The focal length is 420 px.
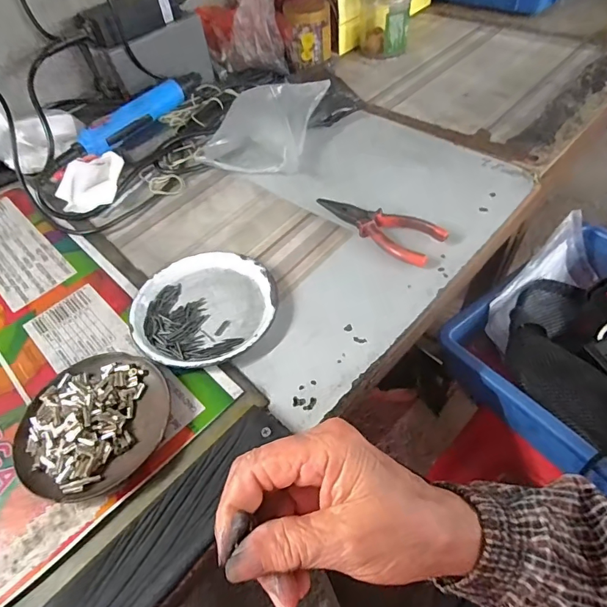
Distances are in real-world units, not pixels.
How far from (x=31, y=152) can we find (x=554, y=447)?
0.692 metres

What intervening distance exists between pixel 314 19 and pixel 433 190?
0.385 metres

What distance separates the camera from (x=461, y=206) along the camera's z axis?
47.6 cm

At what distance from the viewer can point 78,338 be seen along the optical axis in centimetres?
39.5

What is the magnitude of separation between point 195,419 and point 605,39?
2.977 feet

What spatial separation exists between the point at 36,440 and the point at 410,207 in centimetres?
42.0

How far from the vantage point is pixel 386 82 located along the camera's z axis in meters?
0.681

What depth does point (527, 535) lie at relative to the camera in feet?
0.698

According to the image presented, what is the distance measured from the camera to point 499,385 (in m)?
0.434

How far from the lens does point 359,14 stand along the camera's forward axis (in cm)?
71.0

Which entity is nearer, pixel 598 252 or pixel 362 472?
pixel 362 472

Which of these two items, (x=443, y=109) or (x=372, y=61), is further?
(x=372, y=61)

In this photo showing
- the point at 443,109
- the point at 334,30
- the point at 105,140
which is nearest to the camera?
the point at 105,140

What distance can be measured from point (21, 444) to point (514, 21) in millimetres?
1029

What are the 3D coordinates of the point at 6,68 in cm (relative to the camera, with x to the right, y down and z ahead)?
(-40.6, -32.1, 57.2)

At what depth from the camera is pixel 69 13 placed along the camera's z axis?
0.577 m

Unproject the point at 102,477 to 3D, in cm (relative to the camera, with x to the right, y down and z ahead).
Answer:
(-14.4, 12.5, 30.1)

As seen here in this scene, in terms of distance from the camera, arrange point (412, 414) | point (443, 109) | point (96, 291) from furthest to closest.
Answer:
point (412, 414) > point (443, 109) > point (96, 291)

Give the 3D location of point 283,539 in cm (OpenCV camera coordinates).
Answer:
(-0.9, 10.3, 18.3)

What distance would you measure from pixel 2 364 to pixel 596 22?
3.512 ft

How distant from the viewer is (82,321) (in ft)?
1.336

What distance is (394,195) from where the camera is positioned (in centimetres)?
49.2

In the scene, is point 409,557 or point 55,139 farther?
point 55,139
